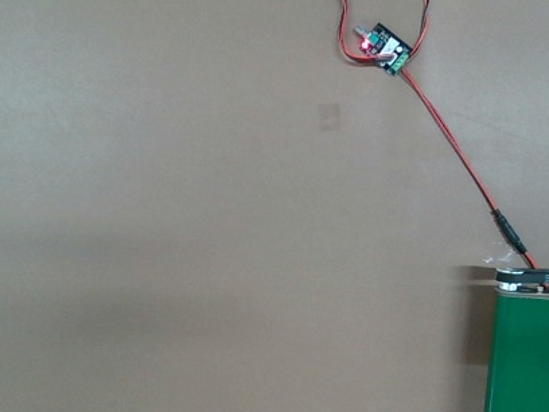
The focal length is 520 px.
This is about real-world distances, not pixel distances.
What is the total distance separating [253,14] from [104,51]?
0.557 ft

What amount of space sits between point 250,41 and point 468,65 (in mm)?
242

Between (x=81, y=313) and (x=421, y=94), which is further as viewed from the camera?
(x=81, y=313)

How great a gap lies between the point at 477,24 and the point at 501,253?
258mm

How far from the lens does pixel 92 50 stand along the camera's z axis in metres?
0.594

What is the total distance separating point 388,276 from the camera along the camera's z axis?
594mm

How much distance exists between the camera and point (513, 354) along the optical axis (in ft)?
1.722

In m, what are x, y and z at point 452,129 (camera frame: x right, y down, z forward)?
(0.200, -0.085, 0.578)

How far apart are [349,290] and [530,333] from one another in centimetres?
19.9

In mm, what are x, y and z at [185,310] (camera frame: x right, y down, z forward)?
(-104, 122, 609)

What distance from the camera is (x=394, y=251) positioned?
592 millimetres

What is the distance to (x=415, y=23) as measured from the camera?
0.572 m

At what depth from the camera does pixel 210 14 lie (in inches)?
22.98

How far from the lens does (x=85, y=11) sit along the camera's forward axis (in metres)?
0.591

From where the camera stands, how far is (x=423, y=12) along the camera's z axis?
0.571 meters

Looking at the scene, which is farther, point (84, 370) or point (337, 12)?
point (84, 370)

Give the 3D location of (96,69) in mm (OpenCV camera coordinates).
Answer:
(-196, -150, 595)

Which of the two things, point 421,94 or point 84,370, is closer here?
point 421,94

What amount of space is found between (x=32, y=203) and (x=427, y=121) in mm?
456

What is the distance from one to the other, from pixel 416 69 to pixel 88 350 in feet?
1.632

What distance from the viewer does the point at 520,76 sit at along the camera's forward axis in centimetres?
56.9
